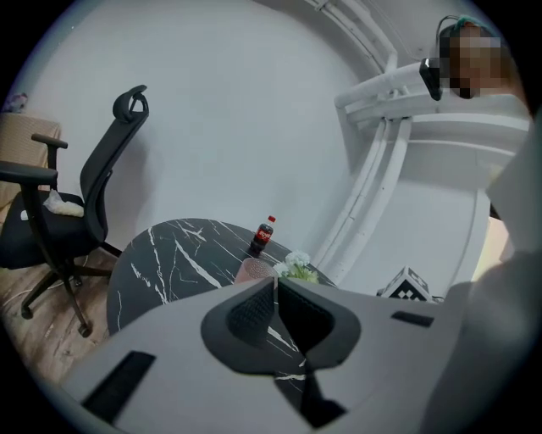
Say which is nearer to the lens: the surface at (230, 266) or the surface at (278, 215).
the surface at (230, 266)
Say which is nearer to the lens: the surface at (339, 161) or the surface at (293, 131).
the surface at (293, 131)
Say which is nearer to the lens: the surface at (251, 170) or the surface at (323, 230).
the surface at (251, 170)
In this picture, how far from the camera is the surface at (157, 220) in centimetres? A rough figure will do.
69 centimetres
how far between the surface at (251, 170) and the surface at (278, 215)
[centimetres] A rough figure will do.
39 centimetres
